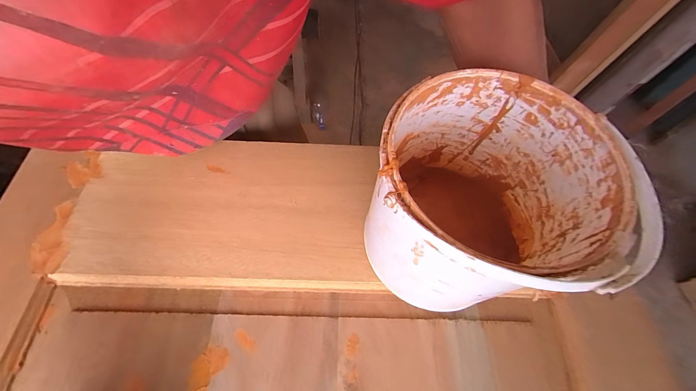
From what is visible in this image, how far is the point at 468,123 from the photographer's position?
0.320 metres

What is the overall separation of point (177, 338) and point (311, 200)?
0.216 metres

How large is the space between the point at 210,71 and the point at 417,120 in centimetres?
21.7

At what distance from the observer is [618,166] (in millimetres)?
224

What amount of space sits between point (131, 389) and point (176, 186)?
0.764ft

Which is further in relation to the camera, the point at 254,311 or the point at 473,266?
the point at 254,311

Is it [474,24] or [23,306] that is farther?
[23,306]

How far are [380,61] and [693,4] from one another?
1.185 meters

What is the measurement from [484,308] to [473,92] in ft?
0.809

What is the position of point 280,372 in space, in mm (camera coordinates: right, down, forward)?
(-72, 186, 317)

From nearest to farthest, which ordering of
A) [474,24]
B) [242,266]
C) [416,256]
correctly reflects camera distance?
[416,256]
[474,24]
[242,266]

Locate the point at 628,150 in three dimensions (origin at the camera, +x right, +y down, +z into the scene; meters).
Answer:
(0.204, -0.033, 0.219)

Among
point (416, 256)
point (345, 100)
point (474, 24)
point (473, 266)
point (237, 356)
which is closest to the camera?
point (473, 266)

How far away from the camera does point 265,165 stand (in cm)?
42.8

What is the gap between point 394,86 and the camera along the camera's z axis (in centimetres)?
155.3

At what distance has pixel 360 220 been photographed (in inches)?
15.37

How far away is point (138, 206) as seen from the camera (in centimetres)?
39.1

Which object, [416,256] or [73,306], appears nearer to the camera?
[416,256]

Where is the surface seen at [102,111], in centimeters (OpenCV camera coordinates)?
(-22.4, -7.6, 27.4)

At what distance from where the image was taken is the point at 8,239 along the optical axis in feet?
1.202

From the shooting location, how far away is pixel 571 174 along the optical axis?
27.1cm

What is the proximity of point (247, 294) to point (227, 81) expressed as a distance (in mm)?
244

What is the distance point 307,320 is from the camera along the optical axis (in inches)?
13.47
